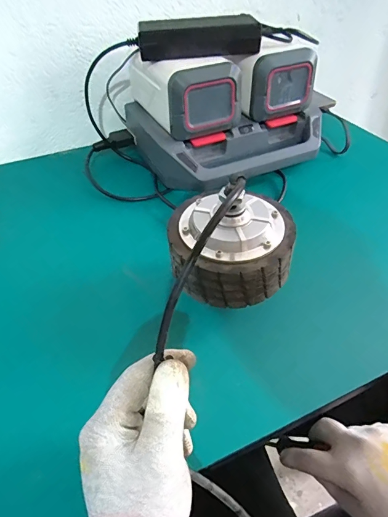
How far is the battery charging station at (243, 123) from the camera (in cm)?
58.3
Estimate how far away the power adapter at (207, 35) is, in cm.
50.2
